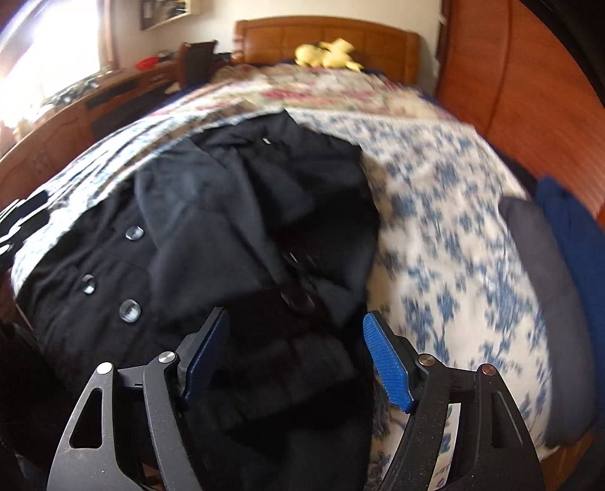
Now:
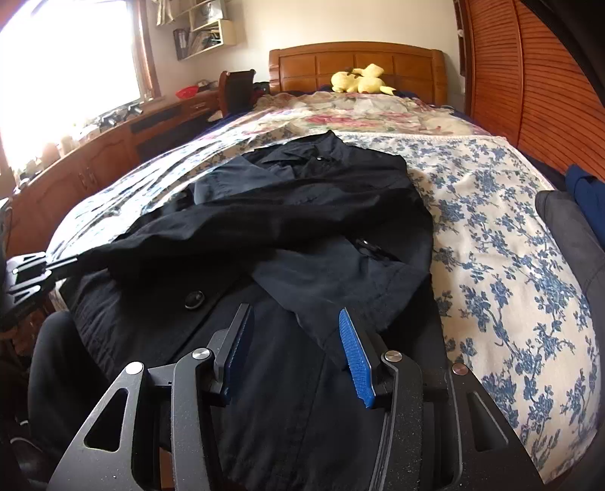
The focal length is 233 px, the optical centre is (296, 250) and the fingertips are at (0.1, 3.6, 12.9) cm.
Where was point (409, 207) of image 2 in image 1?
[356, 204]
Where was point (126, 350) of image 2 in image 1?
[77, 363]
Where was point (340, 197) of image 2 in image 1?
[287, 189]
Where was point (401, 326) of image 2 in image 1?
[338, 342]
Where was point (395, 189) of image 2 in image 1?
[346, 185]
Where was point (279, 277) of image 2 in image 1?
[221, 284]
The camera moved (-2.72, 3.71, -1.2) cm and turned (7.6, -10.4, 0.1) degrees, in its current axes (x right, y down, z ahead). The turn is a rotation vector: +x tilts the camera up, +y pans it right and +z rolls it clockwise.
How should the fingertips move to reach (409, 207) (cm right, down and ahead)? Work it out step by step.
Match in image 1: (356, 204)
Lens distortion: too large to triangulate
Depth by eye ≈ 28.6 cm
Right of the camera ≈ 15.4 cm
Down from the camera ≈ -5.9 cm
From the fingertips = (right, down, depth) - fingertips = (15.4, -5.9, 28.6) - (0.1, 3.6, 12.9) = (15.3, -9.5, 15.7) cm
Between the fingers? no
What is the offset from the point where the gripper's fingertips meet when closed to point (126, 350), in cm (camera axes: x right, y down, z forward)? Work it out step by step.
Match in image 1: (77, 363)
Lens distortion: too large to triangulate
Depth by eye ≈ 16.5 cm
Right of the camera ≈ -16.4 cm
Down from the camera ≈ 9.7 cm
From the fingertips = (right, down, depth) - fingertips = (-16.4, 9.7, 16.5) - (0.1, 3.6, 12.9) = (-16.5, 6.1, 3.6) cm
Between the fingers? no
